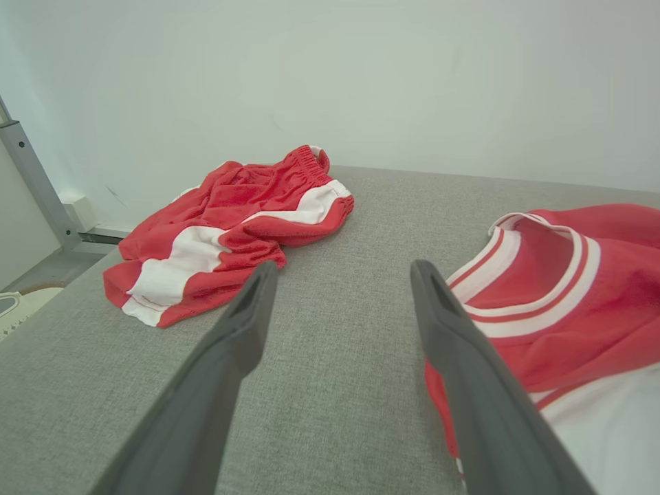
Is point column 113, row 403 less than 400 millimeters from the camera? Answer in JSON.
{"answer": true}
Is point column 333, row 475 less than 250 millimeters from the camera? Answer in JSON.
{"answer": true}
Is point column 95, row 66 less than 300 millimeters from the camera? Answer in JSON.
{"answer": false}
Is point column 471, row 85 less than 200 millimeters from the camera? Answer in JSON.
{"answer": false}
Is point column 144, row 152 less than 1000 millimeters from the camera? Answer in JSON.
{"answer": true}
